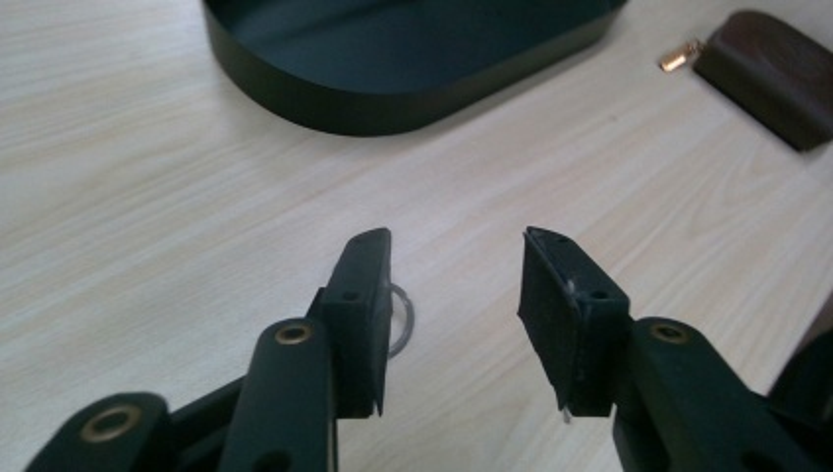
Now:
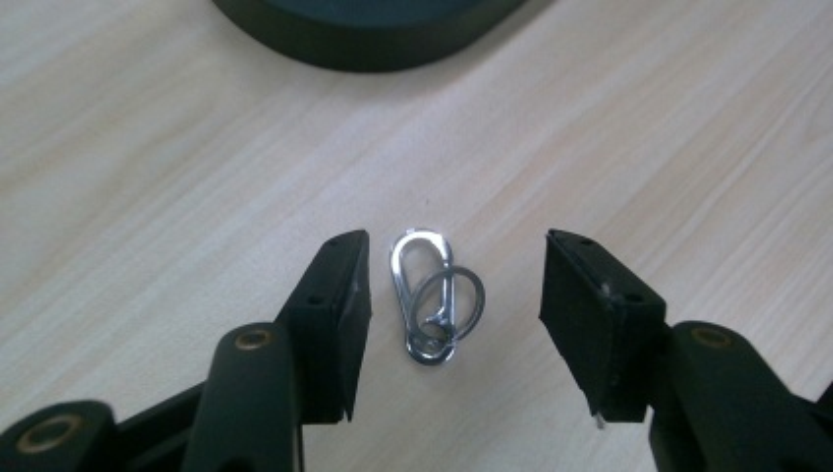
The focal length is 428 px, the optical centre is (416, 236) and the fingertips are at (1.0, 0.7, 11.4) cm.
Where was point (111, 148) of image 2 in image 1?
[100, 154]
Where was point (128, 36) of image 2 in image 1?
[144, 79]
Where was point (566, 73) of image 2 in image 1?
[499, 158]
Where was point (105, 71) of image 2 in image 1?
[115, 99]
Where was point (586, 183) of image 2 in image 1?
[511, 241]
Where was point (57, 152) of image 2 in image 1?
[50, 150]
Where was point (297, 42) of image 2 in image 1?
[285, 99]
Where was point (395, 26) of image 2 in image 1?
[363, 93]
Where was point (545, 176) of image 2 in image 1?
[477, 230]
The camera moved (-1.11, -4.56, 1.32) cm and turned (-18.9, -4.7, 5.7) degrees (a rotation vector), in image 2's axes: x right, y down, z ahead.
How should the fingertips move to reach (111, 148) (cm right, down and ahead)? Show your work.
In image 1: (100, 154)
Lens distortion: small
With the camera's turn undone = (100, 154) rotated by (18.9, 4.7, -5.7) degrees = (106, 36)
Disparity in y = 36 - 148 = -112 px
Pixels from centre = 36 - 236 = -200 px
Depth = (focal length * move down - pixels from centre * move ahead) / disparity = (428 * (-4.56) - (-200) * 1.32) / (-112) = (-1951.68 - (-264)) / (-112) = -1687.68 / (-112) = 15.1 cm
Right of the camera = (x - centre x) * depth / focal length = (111 - 416) * 15.1 / 428 = -10.8 cm
Down from the camera = (y - centre y) * depth / focal length = (148 - 236) * 15.1 / 428 = -3.1 cm
From the fingertips = (right, down, depth) - fingertips = (-10.8, -3.1, 15.1) - (1.0, 0.7, 11.4) = (-11.8, -3.8, 3.7) cm
Would closing now pinch that exact spot? no
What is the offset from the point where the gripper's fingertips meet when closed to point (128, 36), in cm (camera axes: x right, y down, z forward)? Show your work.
In image 1: (144, 79)
Lens distortion: small
With the camera's turn undone = (144, 79) rotated by (18.9, 4.7, -5.7) degrees = (123, -63)
Disparity in y = -63 - 36 = -99 px
Pixels from centre = -63 - 236 = -299 px
Depth = (focal length * move down - pixels from centre * move ahead) / disparity = (428 * (-4.56) - (-299) * 1.32) / (-99) = (-1951.68 - (-394.68)) / (-99) = -1557 / (-99) = 15.7 cm
Right of the camera ~ -10.7 cm
Down from the camera ~ -7.5 cm
From the fingertips = (right, down, depth) - fingertips = (-10.7, -7.5, 15.7) - (1.0, 0.7, 11.4) = (-11.7, -8.2, 4.3) cm
Would closing now pinch that exact spot? no
